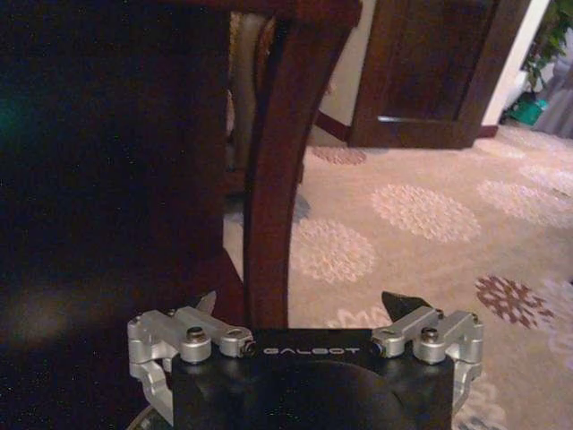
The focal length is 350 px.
Input: Estimate depth: the spot at pixel (x=360, y=62). Answer in cm.
Output: 185.6 centimeters
Input: From the camera's point of view, is the table leg at (x=268, y=179) more than 20 centimeters away?
Output: Yes
Input: How much distance separates the camera from the spot at pixel (x=316, y=253) in cm?
Output: 111.1 centimeters
Input: In terms of depth, which comes first from the camera: the spot at pixel (x=310, y=184) or the spot at pixel (x=234, y=243)?
Output: The spot at pixel (x=234, y=243)
Input: Looking at this photo, is the spot at pixel (x=398, y=49) or the spot at pixel (x=282, y=239) farther from where the picture was taken?
Output: The spot at pixel (x=398, y=49)
Input: So how far away from us is the spot at pixel (x=128, y=406) in this picture in cm?
Output: 57.9 centimeters
Input: Tell me the distance between the table leg at (x=268, y=179) and the spot at pixel (x=360, y=62). Answer in cm.
Output: 165.1 centimeters
Input: Could you work out the distance between the spot at pixel (x=234, y=243) and the spot at pixel (x=310, y=184) in cm?
Output: 54.5 centimeters
